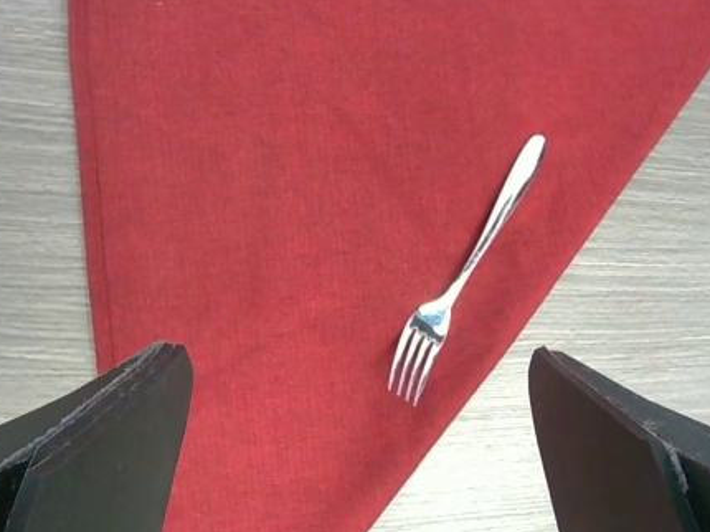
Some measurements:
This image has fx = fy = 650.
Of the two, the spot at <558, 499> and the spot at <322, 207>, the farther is the spot at <322, 207>.
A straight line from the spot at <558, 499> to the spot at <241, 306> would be 266 mm long.
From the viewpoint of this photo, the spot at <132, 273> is 354 mm away.
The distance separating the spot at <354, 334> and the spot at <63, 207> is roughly 174 mm.
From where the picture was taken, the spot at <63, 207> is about 347 mm away.
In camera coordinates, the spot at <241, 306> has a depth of 369 mm.
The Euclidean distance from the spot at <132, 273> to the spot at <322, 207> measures 112 mm.
